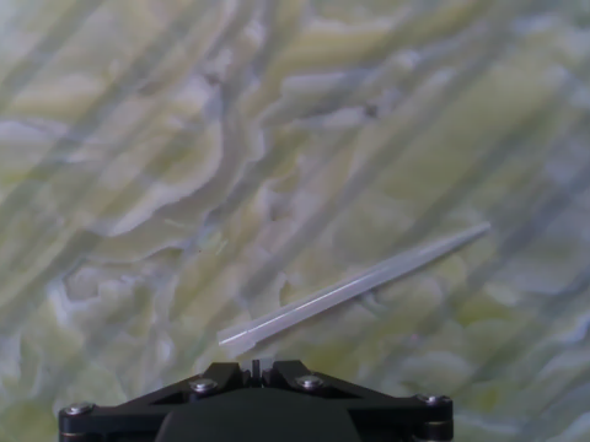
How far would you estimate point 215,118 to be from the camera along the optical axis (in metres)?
0.27

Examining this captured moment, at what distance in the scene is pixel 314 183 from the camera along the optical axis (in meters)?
0.28

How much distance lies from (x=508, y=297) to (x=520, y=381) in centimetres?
4.4

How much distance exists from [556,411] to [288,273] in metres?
0.15

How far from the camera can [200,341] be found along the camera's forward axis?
11.25 inches

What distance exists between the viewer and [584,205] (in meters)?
0.28

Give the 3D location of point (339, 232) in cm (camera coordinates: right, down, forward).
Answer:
(2.2, 0.6, 27.8)

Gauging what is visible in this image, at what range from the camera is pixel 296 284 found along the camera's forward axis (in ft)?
0.92

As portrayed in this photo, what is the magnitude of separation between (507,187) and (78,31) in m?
0.22

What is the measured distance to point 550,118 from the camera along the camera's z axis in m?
0.27

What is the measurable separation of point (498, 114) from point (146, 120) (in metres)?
0.17

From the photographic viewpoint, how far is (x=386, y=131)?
0.27 m

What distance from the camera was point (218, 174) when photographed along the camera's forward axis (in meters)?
0.27

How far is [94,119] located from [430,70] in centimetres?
16.5

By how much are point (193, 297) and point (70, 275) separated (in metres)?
0.06

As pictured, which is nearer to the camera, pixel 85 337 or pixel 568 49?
pixel 568 49

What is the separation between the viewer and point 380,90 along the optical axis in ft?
0.88

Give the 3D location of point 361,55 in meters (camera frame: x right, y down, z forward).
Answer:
(0.032, -0.079, 0.266)

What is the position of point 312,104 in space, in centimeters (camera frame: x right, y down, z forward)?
(0.9, -5.6, 26.9)

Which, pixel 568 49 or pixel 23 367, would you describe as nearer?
pixel 568 49
